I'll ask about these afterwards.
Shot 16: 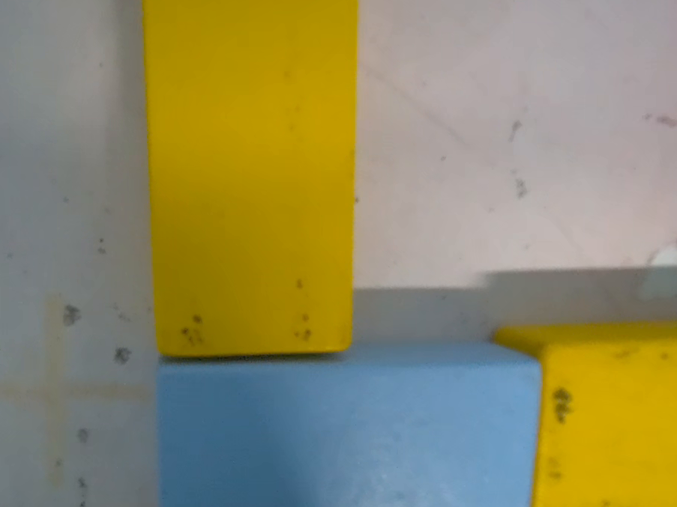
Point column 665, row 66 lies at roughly 10cm from the camera.
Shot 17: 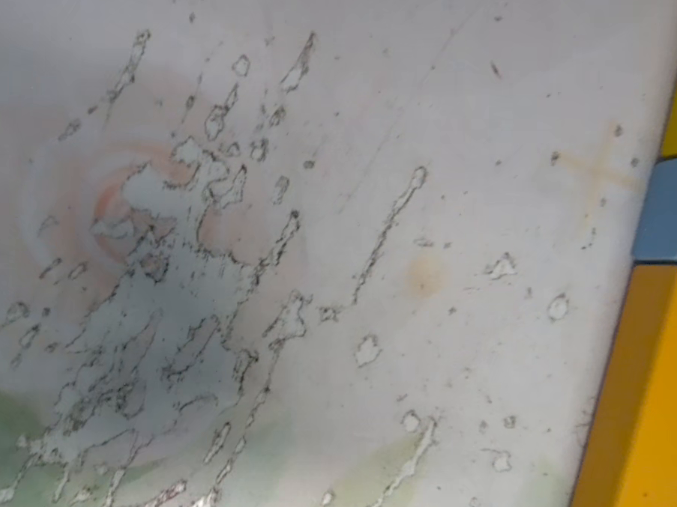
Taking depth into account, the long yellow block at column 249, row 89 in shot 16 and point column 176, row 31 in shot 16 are 1cm apart.
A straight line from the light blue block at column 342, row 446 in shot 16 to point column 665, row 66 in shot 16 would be 8cm long.
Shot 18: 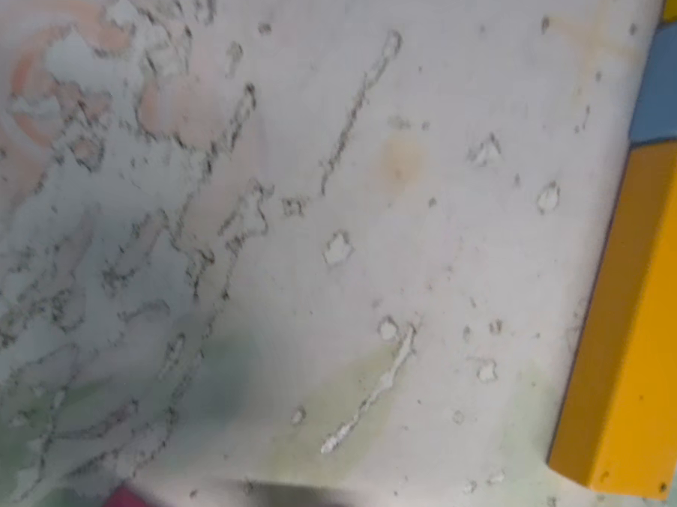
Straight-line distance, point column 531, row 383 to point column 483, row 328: 2cm.
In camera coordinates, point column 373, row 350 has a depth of 14cm.
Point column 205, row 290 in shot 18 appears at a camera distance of 12cm.
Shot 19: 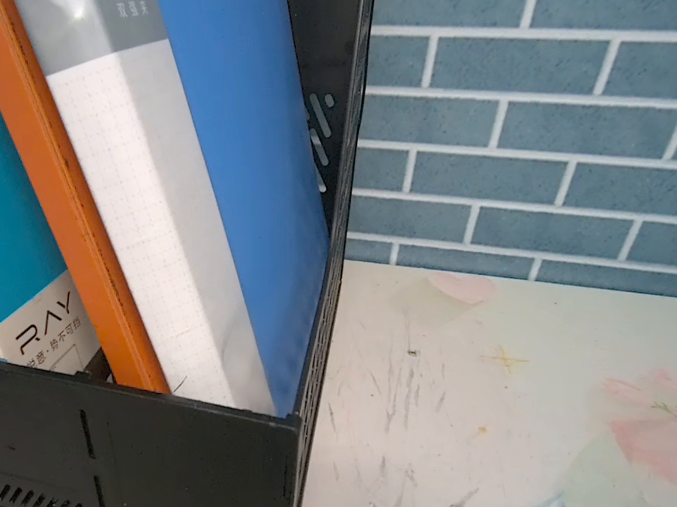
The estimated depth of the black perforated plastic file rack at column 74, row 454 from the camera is 19cm.
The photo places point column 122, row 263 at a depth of 17cm.
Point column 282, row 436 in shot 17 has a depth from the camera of 14cm.
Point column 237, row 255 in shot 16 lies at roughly 7cm from the camera.
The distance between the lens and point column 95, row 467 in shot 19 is 19cm.
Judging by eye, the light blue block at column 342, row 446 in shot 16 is 7cm from the camera.
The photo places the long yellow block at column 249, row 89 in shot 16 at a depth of 7cm.
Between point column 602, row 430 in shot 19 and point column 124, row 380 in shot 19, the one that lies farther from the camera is point column 602, row 430 in shot 19.
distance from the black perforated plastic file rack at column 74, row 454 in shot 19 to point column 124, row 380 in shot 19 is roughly 4cm
